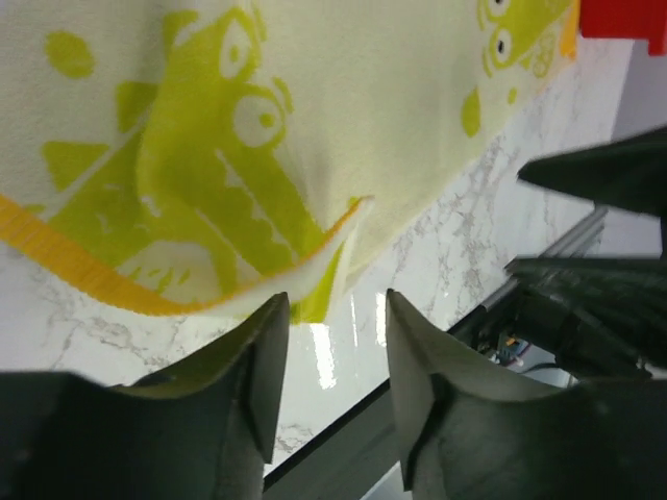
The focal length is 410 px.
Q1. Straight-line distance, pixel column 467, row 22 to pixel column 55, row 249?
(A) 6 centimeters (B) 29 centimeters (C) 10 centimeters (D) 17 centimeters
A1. B

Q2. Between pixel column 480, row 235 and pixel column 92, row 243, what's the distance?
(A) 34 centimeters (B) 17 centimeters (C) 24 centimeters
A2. A

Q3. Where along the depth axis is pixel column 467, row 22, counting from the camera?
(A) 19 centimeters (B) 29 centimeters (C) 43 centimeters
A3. B

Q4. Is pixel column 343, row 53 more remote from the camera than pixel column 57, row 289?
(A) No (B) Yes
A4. B

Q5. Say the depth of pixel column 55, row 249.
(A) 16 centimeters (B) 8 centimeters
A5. A

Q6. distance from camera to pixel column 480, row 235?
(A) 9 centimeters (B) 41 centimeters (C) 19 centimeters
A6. B

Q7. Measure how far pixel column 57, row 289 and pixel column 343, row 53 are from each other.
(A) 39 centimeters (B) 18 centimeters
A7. B

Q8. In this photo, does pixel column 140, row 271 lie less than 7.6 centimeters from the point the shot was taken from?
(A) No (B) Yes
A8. A

